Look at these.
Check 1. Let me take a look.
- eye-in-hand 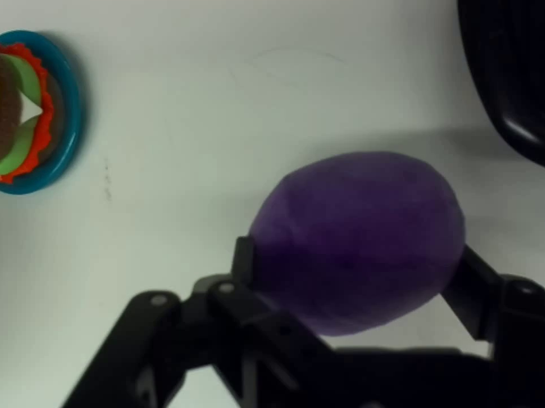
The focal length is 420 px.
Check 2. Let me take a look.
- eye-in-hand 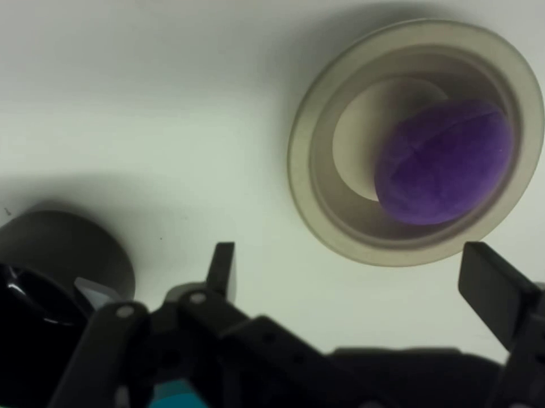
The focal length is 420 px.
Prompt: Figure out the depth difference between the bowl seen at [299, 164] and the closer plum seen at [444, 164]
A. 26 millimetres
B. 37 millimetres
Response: B. 37 millimetres

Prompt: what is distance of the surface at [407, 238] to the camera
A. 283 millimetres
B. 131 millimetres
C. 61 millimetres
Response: A. 283 millimetres

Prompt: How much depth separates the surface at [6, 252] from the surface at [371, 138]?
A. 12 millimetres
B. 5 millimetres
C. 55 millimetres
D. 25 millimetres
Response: C. 55 millimetres

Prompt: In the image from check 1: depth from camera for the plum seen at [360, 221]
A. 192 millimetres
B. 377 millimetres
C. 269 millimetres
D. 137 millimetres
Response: D. 137 millimetres

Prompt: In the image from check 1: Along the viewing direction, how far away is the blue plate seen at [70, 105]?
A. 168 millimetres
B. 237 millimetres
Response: B. 237 millimetres

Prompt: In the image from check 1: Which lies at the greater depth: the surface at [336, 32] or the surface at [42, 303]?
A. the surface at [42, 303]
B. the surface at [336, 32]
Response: A. the surface at [42, 303]

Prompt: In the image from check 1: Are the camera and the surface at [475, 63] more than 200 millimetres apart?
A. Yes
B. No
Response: B. No

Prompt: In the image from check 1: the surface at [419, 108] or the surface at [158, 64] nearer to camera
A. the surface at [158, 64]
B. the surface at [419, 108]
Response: B. the surface at [419, 108]

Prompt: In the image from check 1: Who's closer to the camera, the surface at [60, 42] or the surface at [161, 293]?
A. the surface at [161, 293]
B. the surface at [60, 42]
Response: A. the surface at [161, 293]

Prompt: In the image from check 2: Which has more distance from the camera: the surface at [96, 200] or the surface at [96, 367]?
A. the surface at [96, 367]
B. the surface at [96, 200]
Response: B. the surface at [96, 200]

